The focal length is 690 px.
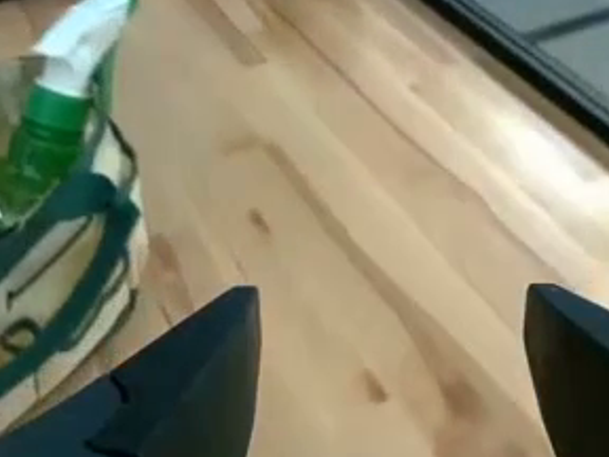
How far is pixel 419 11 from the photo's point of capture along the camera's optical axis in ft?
2.18

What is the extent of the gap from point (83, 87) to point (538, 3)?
235.5 cm

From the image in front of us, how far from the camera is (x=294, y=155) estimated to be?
0.52 m

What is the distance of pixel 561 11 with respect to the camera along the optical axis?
234.4cm

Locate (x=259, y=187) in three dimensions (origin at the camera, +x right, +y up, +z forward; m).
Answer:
(-0.032, 0.030, 0.495)

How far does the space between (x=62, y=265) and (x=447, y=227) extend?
0.27 meters

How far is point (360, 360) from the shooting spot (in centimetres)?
39.9

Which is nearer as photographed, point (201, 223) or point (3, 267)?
point (3, 267)

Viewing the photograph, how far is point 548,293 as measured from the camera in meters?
0.10

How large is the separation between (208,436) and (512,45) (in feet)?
1.96

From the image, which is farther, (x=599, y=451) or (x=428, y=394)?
(x=428, y=394)

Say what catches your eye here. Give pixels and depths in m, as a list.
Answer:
- green spray bottle (56, 117): 0.340 m

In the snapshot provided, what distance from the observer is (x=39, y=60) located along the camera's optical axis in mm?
344

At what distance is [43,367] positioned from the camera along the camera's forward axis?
30.7 cm

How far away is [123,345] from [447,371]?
18.7 cm

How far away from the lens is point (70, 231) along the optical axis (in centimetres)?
28.8

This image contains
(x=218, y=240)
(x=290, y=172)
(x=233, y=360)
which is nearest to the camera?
(x=233, y=360)

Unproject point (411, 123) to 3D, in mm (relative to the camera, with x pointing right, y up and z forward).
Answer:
(86, 84, 547)
